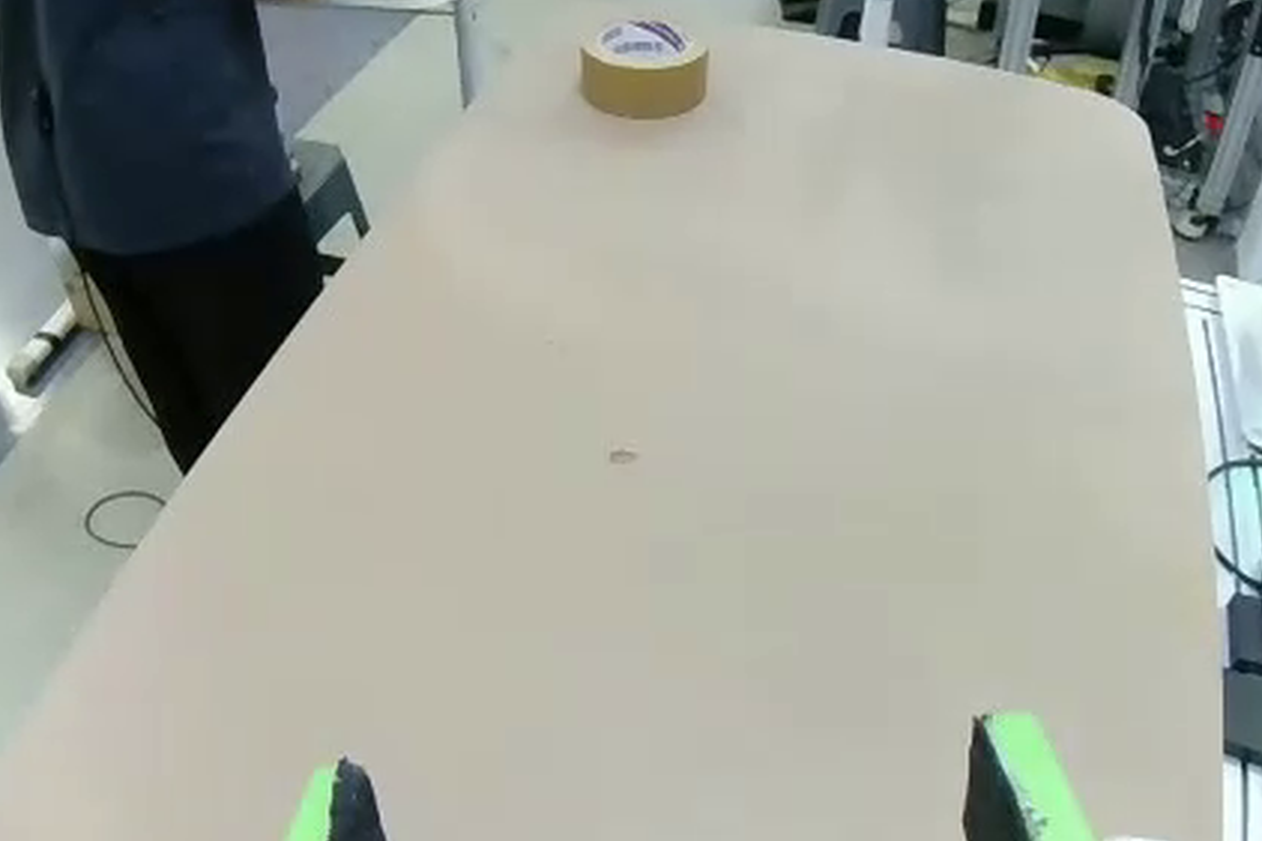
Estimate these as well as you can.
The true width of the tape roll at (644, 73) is 10.6 centimetres.
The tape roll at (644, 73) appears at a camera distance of 85.4 centimetres.
